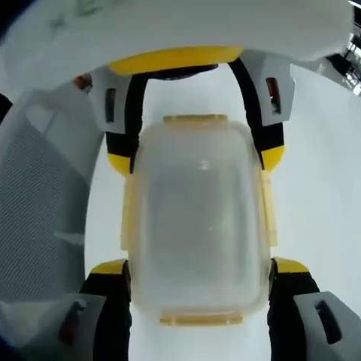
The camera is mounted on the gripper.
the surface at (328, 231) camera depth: 14.9 centimeters
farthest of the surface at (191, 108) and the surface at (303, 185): The surface at (191, 108)
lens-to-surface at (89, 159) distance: 24.3 centimeters
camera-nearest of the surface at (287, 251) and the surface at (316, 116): The surface at (287, 251)
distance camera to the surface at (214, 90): 26.2 centimeters
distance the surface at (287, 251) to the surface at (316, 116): 28.4 centimeters
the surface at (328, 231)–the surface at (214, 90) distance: 31.2 centimeters
